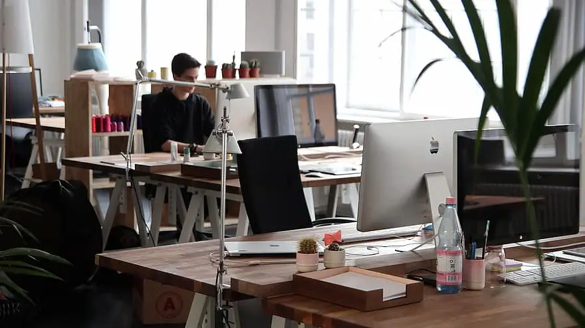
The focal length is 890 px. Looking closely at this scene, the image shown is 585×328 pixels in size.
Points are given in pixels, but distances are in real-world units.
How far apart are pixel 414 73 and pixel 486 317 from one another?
4.84m

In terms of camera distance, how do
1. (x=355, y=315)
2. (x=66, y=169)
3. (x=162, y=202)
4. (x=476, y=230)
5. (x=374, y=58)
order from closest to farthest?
1. (x=355, y=315)
2. (x=476, y=230)
3. (x=162, y=202)
4. (x=66, y=169)
5. (x=374, y=58)

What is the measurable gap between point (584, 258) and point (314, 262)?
0.95m

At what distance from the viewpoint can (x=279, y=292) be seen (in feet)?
7.48

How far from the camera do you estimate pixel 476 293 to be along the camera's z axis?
236 centimetres

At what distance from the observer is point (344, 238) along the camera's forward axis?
300 centimetres

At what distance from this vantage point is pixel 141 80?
4.48 meters

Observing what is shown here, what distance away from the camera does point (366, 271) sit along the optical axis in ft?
7.77

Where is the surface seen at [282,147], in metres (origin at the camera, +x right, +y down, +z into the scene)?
(-0.04, -0.07, 3.45)

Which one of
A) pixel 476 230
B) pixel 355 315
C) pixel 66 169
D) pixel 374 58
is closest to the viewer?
pixel 355 315

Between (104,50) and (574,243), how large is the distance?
298 inches

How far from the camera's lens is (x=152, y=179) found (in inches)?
182

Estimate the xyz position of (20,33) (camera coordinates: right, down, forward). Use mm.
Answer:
(-1491, -717, 4887)

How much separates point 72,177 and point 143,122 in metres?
0.85

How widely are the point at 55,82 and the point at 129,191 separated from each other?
474 cm

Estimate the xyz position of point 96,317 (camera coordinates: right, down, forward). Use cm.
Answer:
(-93, 73, 424)

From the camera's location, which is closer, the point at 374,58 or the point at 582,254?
the point at 582,254

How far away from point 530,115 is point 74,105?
200 inches

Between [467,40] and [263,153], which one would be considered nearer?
[263,153]

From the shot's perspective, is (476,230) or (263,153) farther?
(263,153)

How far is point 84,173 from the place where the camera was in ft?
19.7

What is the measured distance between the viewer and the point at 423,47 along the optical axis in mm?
6812

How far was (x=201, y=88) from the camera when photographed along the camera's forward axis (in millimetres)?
6383
